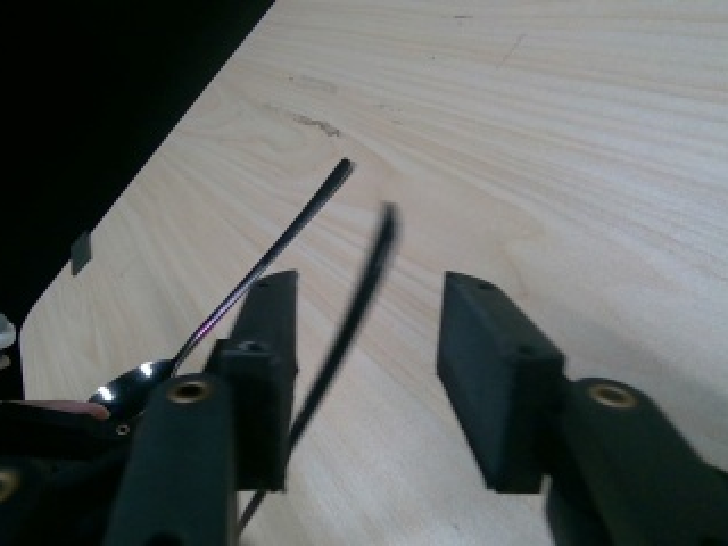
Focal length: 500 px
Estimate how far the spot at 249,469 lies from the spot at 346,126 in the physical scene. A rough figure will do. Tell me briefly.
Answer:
That's roughly 21 cm.
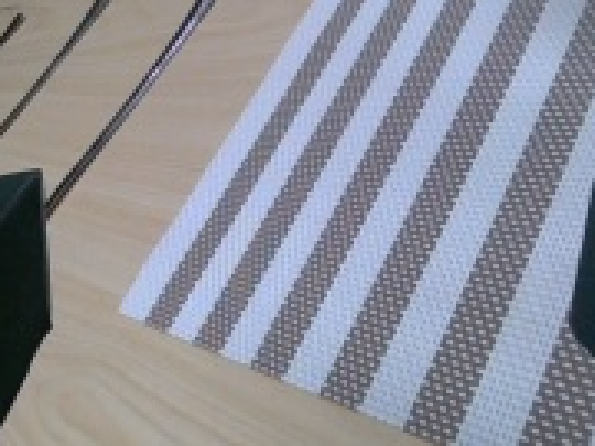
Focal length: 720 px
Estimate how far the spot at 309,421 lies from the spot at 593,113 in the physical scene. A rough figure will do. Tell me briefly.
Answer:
That's roughly 10 cm.
